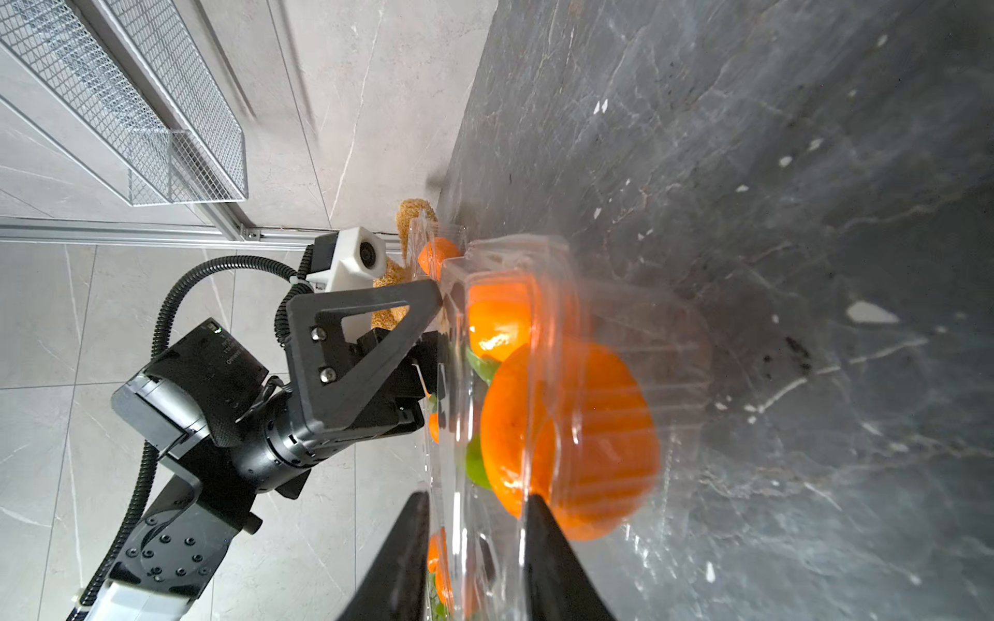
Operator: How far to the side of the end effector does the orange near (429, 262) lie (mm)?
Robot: It's 60 mm left.
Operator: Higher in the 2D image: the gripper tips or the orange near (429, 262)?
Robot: In the 2D image, the orange near (429, 262) appears higher than the gripper tips.
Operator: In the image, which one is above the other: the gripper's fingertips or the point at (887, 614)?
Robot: The gripper's fingertips appear above the point at (887, 614) in the image.
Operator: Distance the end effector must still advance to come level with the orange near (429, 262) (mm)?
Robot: Roughly 323 mm ahead of the tips.
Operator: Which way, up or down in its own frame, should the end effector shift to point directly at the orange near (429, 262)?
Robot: Shift down.
